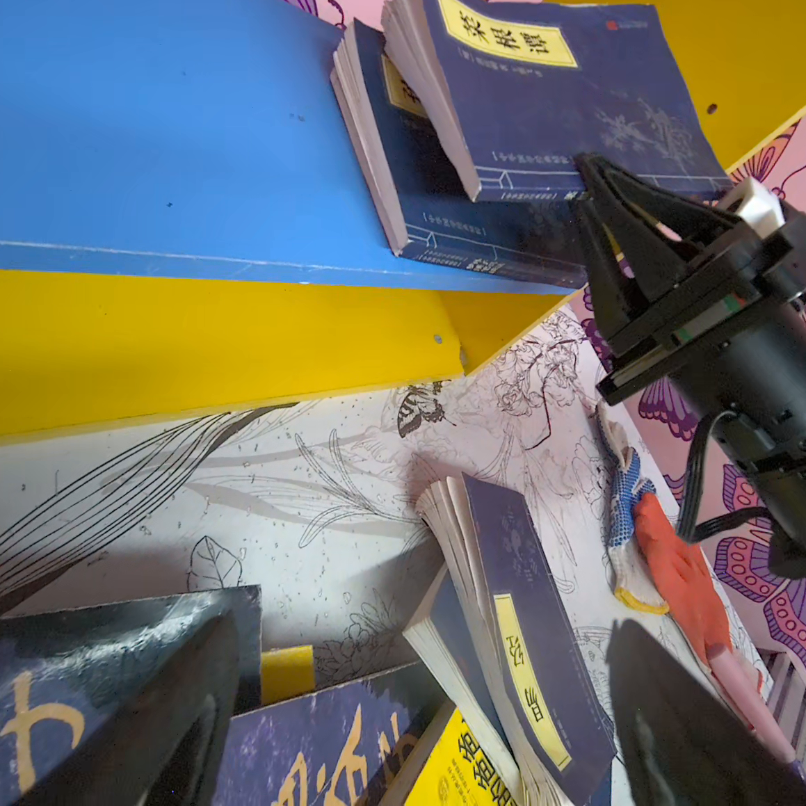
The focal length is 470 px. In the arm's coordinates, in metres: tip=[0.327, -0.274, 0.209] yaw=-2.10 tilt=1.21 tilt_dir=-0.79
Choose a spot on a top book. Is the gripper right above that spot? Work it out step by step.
Top book: pixel (561, 94)
Spot straight below the gripper: (178, 720)
Gap right in the image ~ 0.064 m
Gap up in the image ~ 0.243 m
Image right, in the arm's axes = (cos(yaw), sin(yaw)) = (cos(-2.10), sin(-2.10)) = (-0.505, -0.863)
Image up, in the arm's axes = (-sin(yaw), cos(yaw)) = (0.863, -0.505)
Move = gap right * image right + gap up * image up = 0.064 * (-0.505, -0.863) + 0.243 * (0.863, -0.505) = (0.177, -0.178) m
Target = tip + move = (0.327, -0.274) + (0.177, -0.178) = (0.504, -0.452) m
Length of the move = sqrt(0.177**2 + (-0.178)**2) = 0.251 m
Lined up (within 0.02 m)? 0.251 >= 0.02, so no
